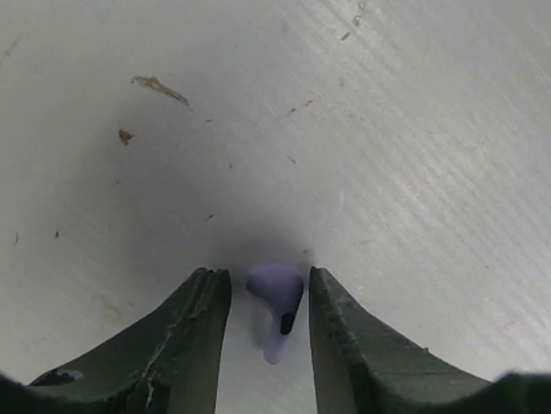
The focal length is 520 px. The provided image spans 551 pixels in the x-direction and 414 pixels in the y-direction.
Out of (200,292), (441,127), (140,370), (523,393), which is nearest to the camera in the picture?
(523,393)

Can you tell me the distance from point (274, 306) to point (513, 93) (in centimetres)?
8.7

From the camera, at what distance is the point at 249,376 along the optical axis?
0.528 ft

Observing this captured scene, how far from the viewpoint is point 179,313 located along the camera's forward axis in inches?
4.09

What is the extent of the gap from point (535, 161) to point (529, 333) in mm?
53

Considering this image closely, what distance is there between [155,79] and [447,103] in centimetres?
7.8

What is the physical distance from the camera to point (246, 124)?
0.459 ft

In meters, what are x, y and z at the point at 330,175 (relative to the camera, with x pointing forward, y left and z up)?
(0.144, -0.015, 0.009)

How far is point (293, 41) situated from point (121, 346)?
0.286ft

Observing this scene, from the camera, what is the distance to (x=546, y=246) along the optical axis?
5.98 inches

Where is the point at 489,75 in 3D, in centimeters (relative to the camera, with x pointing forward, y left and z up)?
(13.8, -5.6, 3.5)

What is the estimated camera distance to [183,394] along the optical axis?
8.0 centimetres

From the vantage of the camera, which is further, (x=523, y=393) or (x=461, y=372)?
(x=461, y=372)

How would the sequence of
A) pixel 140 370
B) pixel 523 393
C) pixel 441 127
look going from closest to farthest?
pixel 523 393, pixel 140 370, pixel 441 127

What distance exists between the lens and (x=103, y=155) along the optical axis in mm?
141

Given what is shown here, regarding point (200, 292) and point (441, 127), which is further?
point (441, 127)

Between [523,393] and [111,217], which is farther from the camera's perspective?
[111,217]

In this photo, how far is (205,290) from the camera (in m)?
0.121

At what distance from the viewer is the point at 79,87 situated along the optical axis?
136 millimetres

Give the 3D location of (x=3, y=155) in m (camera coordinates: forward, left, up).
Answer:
(0.140, 0.074, 0.014)

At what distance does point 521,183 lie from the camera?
14.7cm

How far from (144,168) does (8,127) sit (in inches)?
1.49

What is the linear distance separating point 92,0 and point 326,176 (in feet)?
0.248
